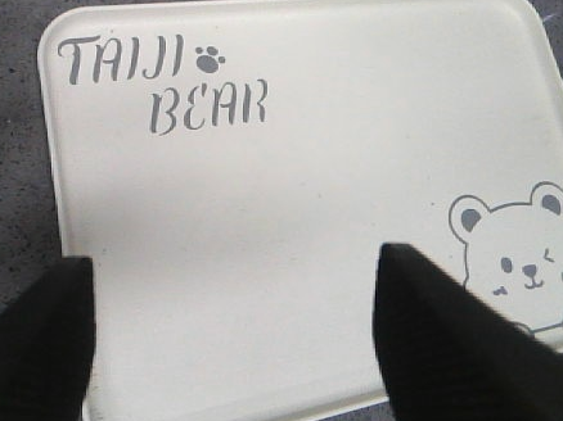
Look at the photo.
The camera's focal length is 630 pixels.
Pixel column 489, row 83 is 0.0 centimetres above the countertop.
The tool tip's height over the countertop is 25.3 centimetres.
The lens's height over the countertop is 37.2 centimetres.
